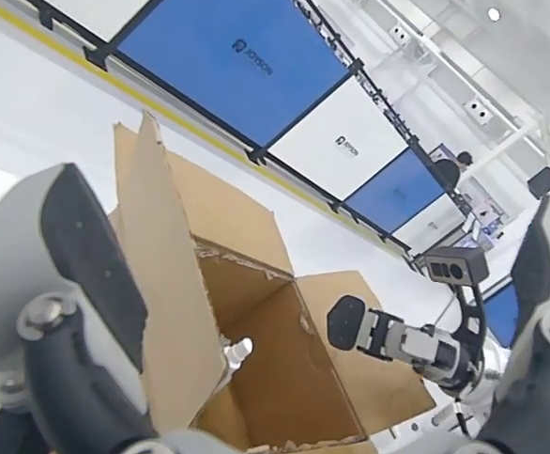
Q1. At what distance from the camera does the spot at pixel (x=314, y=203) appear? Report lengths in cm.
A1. 441.8 centimetres

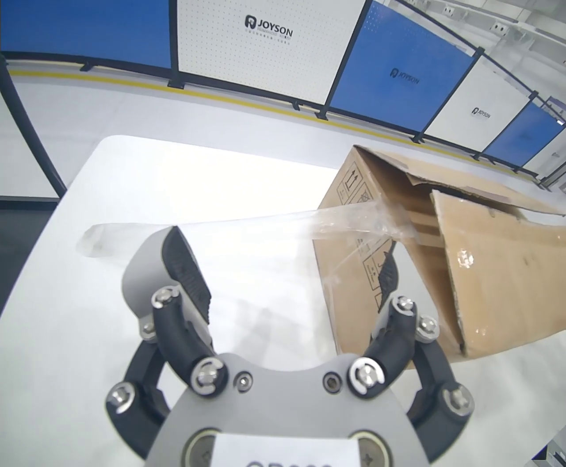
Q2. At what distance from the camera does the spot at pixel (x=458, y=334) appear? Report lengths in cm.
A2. 13.8 centimetres

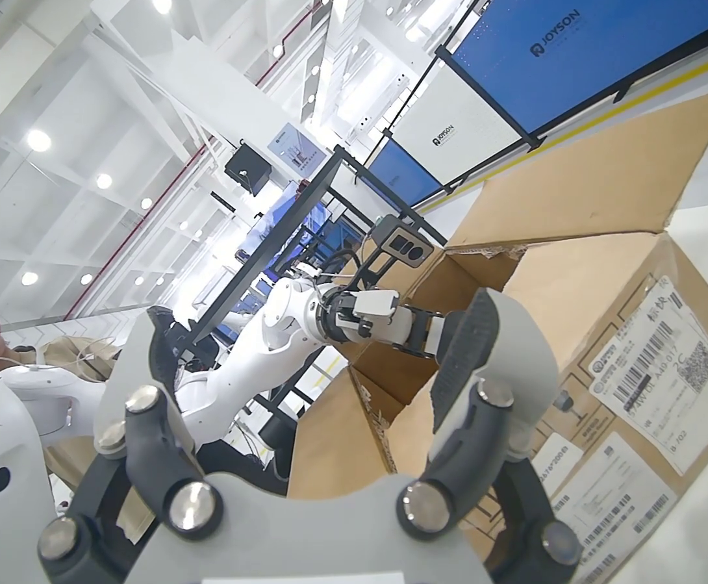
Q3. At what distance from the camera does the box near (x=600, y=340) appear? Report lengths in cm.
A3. 19.4 centimetres

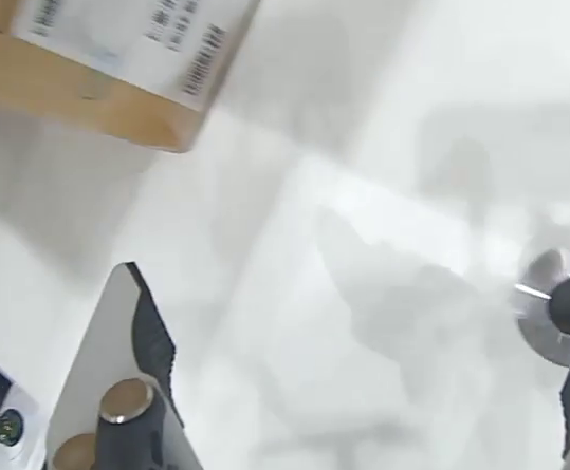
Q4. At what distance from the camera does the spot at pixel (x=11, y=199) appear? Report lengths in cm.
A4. 33.2 centimetres

